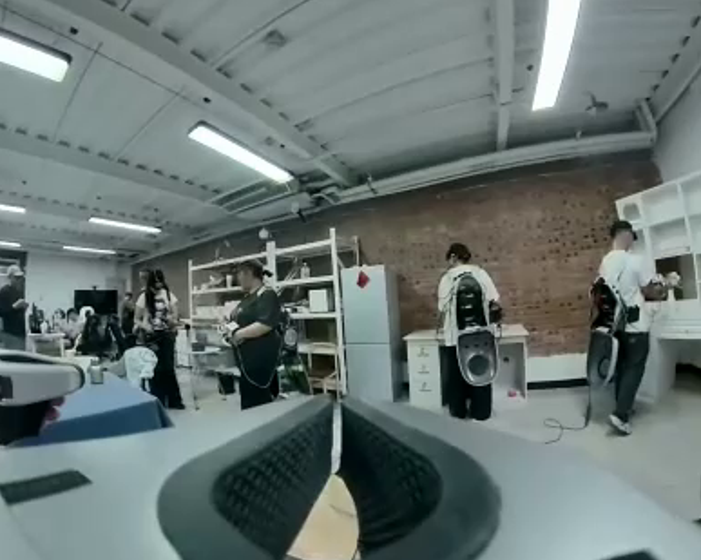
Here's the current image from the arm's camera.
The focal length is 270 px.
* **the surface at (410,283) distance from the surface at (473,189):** 140 cm.
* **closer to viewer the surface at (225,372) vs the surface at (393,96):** The surface at (393,96).
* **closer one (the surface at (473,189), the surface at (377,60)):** The surface at (377,60).
